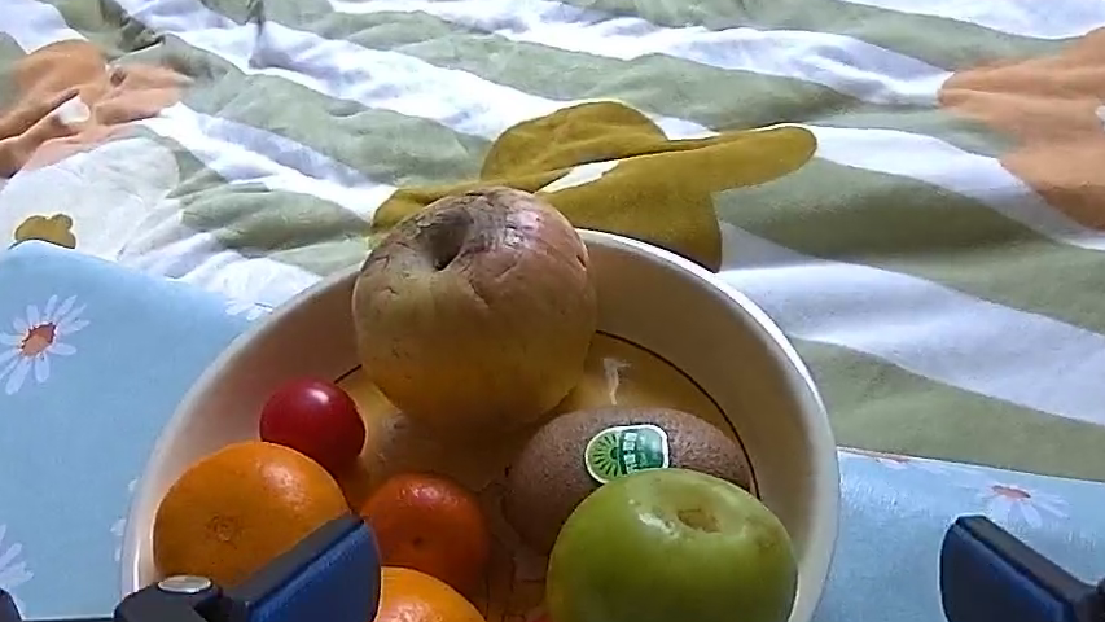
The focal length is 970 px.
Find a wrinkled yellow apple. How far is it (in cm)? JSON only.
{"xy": [474, 309], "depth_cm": 25.0}
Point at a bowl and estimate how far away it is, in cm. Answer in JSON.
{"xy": [805, 395], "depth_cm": 25.3}
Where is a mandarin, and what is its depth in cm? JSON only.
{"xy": [421, 531], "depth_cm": 23.7}
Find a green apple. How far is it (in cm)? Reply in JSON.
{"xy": [670, 585], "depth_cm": 18.5}
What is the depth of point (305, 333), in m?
0.305
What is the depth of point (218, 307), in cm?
36.0
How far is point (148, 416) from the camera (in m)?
0.322
